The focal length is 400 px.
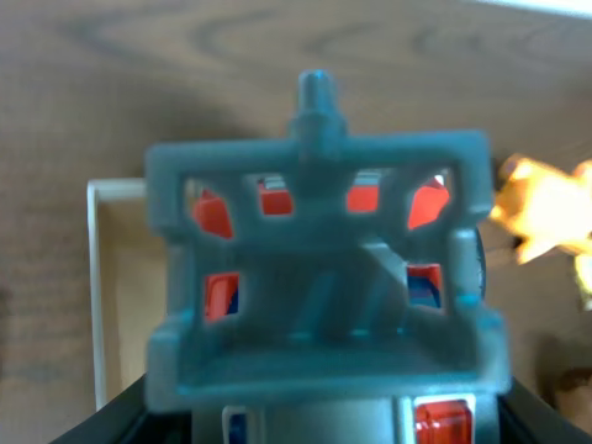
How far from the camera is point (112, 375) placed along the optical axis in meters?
0.24

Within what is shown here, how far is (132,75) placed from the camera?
312 mm

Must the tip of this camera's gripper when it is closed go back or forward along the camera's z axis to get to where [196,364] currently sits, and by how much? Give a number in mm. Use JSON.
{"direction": "back", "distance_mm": 31}

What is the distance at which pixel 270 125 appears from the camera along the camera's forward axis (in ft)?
1.10

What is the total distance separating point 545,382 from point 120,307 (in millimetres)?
345

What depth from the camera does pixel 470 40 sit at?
47.5 centimetres

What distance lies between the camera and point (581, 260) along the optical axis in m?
0.39

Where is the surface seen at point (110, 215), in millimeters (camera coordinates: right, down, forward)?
(-122, -4, 271)

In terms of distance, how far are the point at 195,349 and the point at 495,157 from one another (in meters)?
0.43

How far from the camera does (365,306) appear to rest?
7.7 cm

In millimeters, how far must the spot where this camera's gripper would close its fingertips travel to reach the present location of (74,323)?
201

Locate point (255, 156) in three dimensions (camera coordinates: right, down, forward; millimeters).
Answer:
(-6, -10, 62)

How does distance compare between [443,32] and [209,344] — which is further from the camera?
[443,32]

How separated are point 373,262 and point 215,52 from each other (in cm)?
31.9

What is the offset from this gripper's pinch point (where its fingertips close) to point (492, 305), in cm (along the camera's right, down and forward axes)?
(16.9, 4.0, 24.8)

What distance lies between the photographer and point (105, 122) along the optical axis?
293 mm

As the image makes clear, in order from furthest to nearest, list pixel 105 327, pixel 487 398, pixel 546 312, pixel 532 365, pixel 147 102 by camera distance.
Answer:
pixel 546 312, pixel 532 365, pixel 147 102, pixel 105 327, pixel 487 398

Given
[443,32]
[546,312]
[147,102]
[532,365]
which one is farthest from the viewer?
[443,32]

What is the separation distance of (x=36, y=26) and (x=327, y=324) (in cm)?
33.9

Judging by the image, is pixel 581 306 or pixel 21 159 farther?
pixel 581 306

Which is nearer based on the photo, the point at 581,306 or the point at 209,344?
the point at 209,344

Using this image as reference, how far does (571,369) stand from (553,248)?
0.418 ft

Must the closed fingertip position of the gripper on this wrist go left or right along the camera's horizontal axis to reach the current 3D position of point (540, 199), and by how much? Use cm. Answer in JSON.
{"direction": "right", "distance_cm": 20.4}

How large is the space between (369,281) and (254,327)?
0.078 feet

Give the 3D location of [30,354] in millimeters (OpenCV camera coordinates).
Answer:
(-148, 74, 230)

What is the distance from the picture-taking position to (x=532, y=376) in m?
0.33

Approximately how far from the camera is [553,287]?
37.3cm
